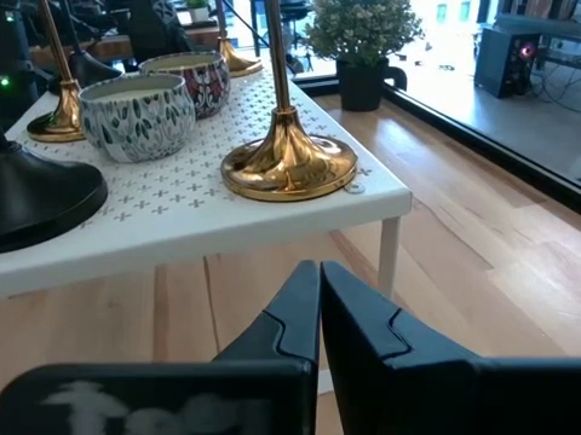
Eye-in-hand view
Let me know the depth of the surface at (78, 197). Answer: 0.168 meters
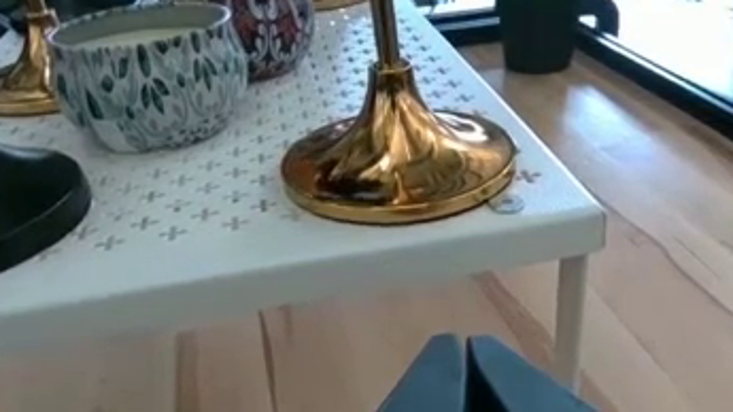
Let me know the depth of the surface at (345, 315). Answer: 0.364 meters
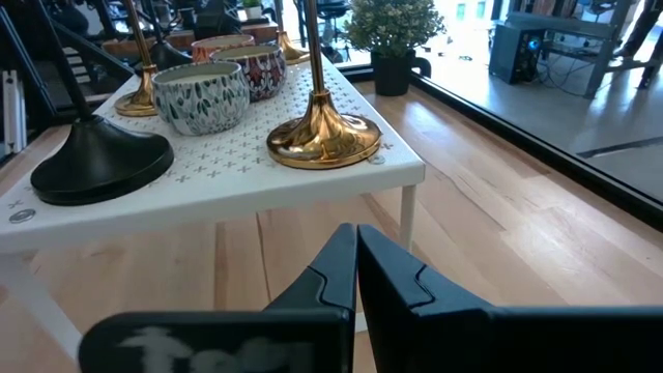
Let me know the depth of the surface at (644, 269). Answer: 0.282 meters
